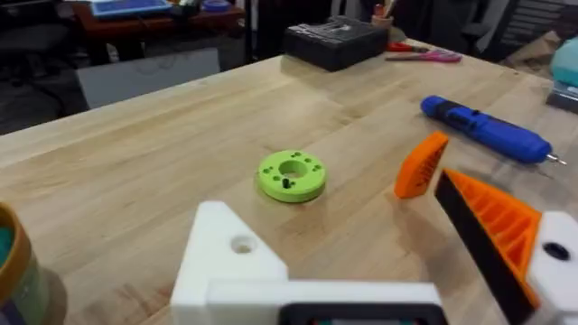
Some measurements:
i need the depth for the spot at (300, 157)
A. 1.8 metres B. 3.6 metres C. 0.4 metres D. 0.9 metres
C. 0.4 metres
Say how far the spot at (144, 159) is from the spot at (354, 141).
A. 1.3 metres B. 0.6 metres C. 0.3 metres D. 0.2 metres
C. 0.3 metres
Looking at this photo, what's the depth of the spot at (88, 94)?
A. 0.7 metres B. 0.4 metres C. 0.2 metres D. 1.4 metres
D. 1.4 metres
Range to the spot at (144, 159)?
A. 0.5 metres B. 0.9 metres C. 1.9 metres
A. 0.5 metres
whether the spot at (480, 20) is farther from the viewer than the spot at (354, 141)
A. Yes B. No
A. Yes
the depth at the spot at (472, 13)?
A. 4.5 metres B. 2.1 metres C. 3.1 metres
B. 2.1 metres
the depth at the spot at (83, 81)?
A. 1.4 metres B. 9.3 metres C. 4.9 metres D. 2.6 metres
A. 1.4 metres
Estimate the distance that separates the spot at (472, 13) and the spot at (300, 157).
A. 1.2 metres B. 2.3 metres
B. 2.3 metres
